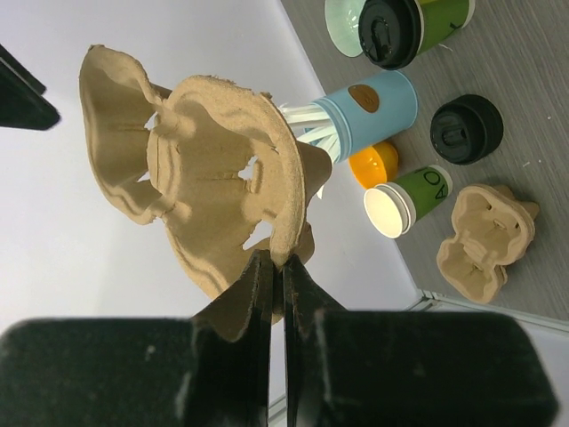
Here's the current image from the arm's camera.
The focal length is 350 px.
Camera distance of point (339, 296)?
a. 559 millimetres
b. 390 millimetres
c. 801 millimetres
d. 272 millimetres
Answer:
c
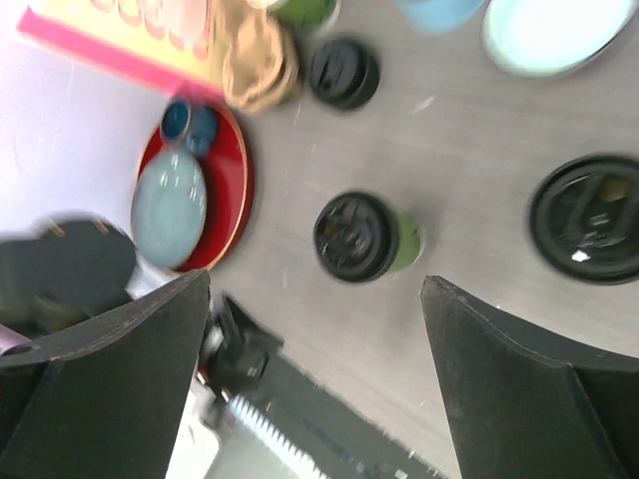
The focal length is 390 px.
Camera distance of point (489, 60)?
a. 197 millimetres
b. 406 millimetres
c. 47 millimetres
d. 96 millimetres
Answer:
b
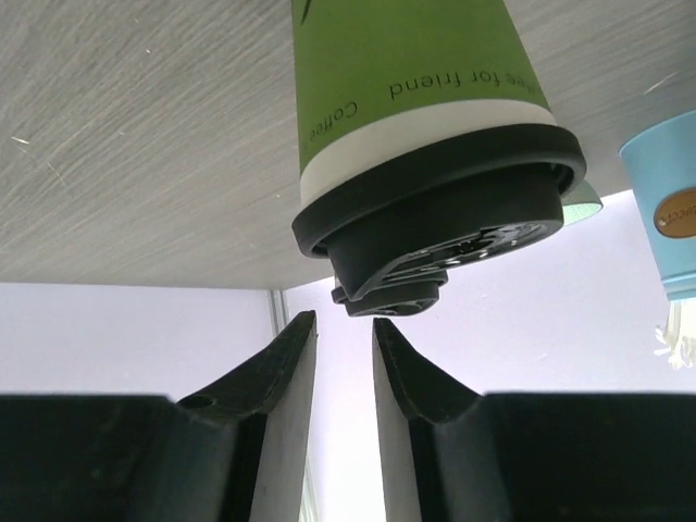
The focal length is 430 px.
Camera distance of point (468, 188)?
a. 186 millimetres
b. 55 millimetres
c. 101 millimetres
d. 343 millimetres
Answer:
c
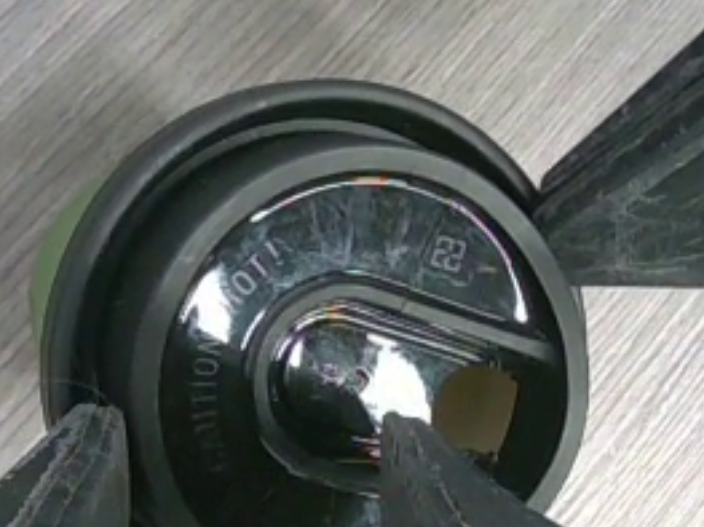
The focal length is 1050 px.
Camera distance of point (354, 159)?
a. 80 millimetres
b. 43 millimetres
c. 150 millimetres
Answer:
c
